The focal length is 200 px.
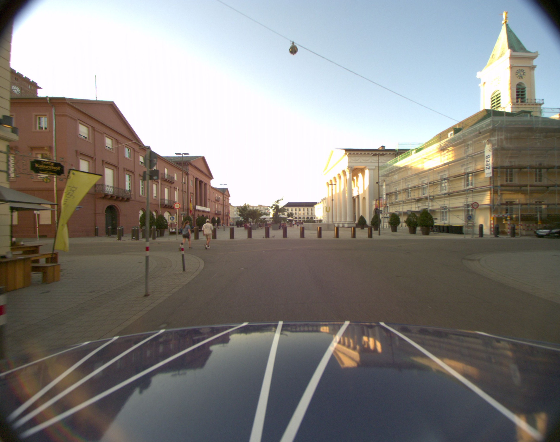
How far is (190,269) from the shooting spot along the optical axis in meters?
7.21

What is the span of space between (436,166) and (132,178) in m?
45.4

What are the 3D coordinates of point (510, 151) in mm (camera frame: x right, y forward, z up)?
(23923, 20528, 7465)

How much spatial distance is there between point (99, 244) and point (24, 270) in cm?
1372

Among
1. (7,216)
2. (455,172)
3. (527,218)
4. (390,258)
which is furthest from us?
(455,172)

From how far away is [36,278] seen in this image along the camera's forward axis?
16.5ft

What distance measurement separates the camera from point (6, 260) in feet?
14.7

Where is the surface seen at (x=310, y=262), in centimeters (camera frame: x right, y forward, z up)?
(121, 810, -162)

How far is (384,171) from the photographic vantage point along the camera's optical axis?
40.0 m

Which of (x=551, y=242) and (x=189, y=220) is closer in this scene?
(x=551, y=242)

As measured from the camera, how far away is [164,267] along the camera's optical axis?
767 cm

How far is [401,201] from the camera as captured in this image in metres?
36.1

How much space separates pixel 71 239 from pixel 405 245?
98.9 feet

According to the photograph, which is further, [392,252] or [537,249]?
[537,249]

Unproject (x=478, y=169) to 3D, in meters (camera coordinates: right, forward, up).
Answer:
(23.15, 23.03, 6.32)

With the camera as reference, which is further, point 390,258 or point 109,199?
point 109,199

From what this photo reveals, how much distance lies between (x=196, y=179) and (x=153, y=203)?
2175 cm

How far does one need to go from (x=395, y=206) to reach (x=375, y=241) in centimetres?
2803

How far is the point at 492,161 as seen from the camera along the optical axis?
68.3 feet

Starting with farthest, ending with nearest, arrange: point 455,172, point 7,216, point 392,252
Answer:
point 455,172 > point 392,252 > point 7,216

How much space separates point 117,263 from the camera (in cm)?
836

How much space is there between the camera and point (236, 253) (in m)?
10.5

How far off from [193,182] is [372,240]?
159 ft
